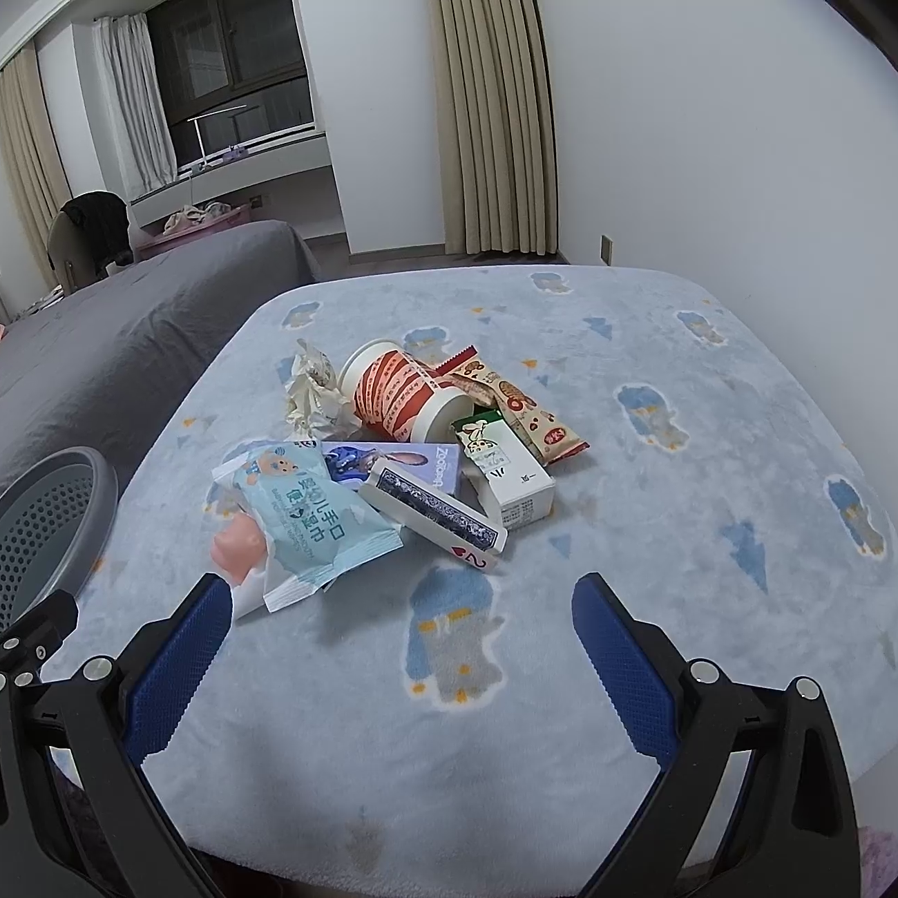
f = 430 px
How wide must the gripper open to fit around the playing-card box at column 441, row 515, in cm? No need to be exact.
My estimate is 3 cm.
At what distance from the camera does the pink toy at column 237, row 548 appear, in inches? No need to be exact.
Approximately 9 in.
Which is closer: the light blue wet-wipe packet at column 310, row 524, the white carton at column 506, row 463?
The light blue wet-wipe packet.
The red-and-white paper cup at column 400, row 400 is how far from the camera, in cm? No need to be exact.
About 28 cm from the camera.
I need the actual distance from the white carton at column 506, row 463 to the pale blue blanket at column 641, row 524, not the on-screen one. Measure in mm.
About 98 mm, straight-line.
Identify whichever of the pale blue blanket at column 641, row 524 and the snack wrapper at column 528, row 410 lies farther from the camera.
The snack wrapper is farther.
